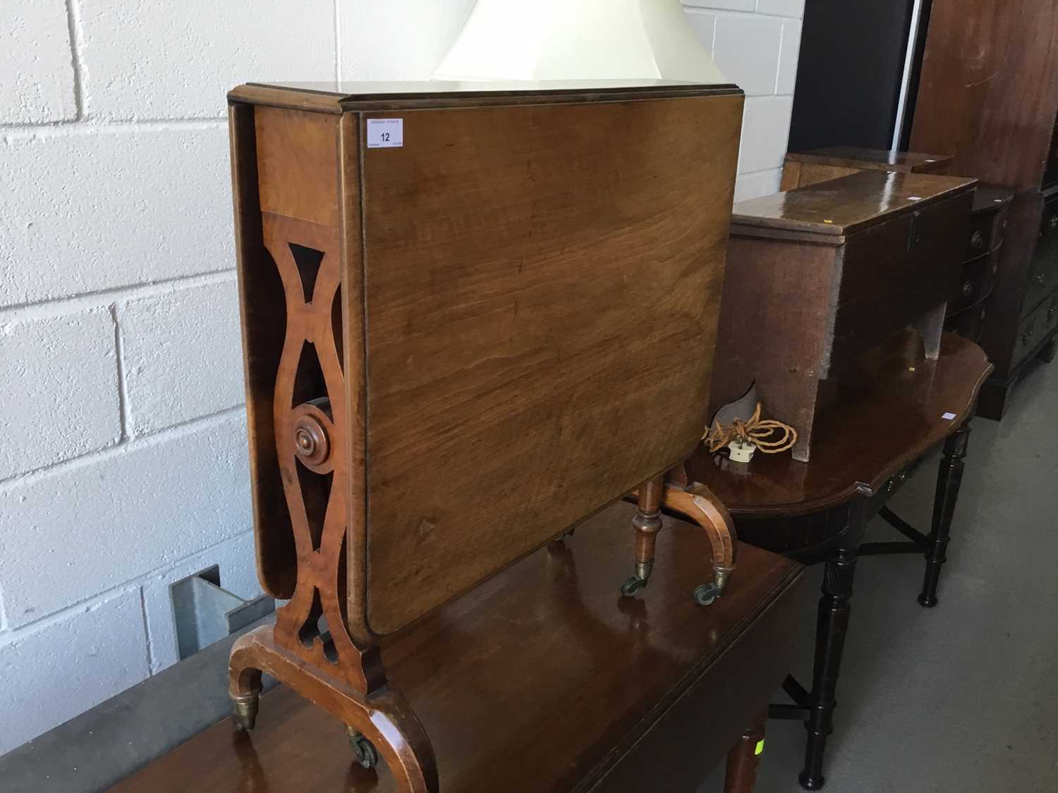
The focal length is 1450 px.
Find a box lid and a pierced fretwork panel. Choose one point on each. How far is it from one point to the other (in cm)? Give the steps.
Box lid: at (843, 204), depth ≈ 279.8 cm
Pierced fretwork panel: at (313, 441), depth ≈ 166.2 cm
Difference in the image plane ≈ 95.0 cm
Depth difference = 279.8 − 166.2 = 113.6 cm
Total distance = √(difference in the image plane² + depth difference²) = √(95.0² + 113.6²) = 148.1 cm
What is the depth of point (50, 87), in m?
1.925
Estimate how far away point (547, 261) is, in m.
1.743
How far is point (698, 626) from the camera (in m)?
2.112
